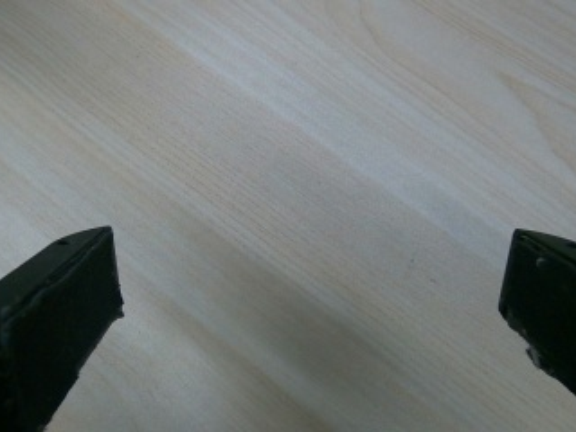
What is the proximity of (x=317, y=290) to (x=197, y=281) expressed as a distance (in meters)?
0.044

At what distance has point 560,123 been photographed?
0.518 ft

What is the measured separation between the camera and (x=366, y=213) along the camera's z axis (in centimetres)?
14.9

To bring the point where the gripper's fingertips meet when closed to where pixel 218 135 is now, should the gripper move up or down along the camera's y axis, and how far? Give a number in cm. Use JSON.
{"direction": "up", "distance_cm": 3.8}

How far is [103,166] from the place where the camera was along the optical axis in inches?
5.94

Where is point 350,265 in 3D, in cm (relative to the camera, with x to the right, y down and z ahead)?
(2.3, 1.8, 14.4)

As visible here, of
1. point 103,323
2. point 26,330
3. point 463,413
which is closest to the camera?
point 26,330

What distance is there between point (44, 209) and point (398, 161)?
0.454ft

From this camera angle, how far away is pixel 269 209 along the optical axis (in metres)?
0.148

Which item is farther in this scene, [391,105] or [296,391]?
[391,105]

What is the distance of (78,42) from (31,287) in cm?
13.8

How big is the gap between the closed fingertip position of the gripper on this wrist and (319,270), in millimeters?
35

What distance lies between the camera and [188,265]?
14.3 cm

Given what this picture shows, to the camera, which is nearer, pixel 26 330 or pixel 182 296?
pixel 26 330

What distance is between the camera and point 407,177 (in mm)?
152

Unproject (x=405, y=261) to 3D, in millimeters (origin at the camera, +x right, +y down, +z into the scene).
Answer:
(43, 17, 145)

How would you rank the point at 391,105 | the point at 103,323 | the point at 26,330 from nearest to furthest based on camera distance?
the point at 26,330 < the point at 103,323 < the point at 391,105

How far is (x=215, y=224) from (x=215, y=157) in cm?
2.7

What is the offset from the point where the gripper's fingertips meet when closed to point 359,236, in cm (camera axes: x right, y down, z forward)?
(2.2, 0.1, 3.4)

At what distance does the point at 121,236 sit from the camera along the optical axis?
14.5cm

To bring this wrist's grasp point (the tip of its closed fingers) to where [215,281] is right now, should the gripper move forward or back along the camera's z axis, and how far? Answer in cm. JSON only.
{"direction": "forward", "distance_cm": 3.0}

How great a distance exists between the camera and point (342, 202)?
0.149 m

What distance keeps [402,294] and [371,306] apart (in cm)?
1.2

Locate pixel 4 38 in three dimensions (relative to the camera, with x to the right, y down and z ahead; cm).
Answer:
(-12.0, -7.5, 16.0)

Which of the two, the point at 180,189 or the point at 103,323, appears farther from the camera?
the point at 180,189

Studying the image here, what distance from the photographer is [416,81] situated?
0.161 metres

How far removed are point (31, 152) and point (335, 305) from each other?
133mm
